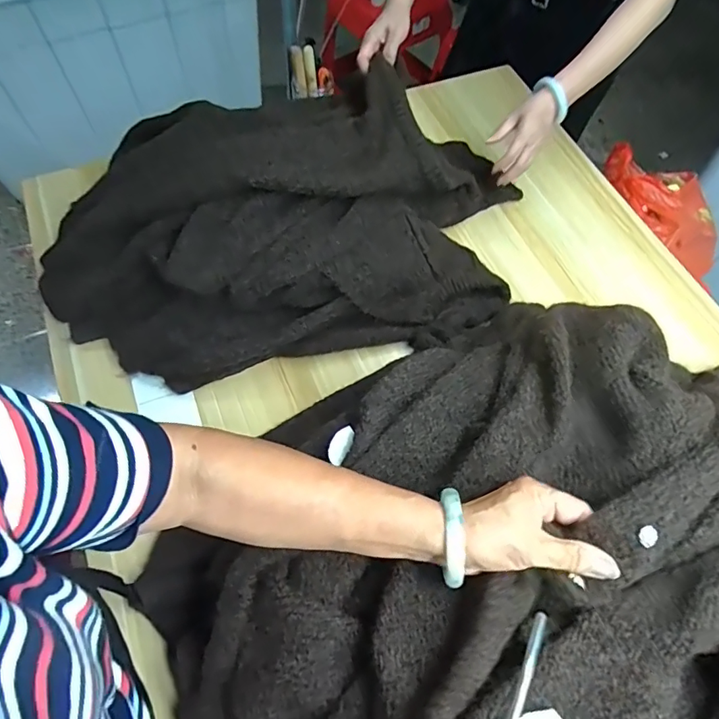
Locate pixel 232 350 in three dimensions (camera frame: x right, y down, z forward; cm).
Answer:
(-16.7, -1.2, 64.5)

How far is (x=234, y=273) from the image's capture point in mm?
589

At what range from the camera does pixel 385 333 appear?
72.6 cm

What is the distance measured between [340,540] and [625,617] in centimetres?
20.4

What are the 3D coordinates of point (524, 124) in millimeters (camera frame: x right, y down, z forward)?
(245, -351, 734)

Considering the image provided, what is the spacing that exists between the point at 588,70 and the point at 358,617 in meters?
0.814

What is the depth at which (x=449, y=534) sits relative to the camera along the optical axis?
35.9cm

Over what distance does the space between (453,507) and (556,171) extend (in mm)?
710

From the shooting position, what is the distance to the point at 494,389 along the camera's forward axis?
0.481 metres

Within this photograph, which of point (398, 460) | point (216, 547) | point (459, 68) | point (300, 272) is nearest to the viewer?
point (398, 460)

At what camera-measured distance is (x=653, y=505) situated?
36.7cm

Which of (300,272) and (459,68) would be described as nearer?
(300,272)

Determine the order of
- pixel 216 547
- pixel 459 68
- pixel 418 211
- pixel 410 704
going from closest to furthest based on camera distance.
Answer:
pixel 410 704, pixel 216 547, pixel 418 211, pixel 459 68

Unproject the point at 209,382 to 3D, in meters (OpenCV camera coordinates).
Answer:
(-0.208, 0.031, 0.678)

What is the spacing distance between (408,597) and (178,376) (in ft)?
1.381

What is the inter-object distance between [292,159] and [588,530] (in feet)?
1.740

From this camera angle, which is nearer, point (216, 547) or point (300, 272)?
point (216, 547)

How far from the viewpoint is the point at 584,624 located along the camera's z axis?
345 mm

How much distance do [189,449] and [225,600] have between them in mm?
176

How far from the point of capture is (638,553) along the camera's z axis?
0.354 metres

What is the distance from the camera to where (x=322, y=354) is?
2.346 feet

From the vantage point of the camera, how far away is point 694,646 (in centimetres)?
32.6

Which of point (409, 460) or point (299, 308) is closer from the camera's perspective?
point (409, 460)
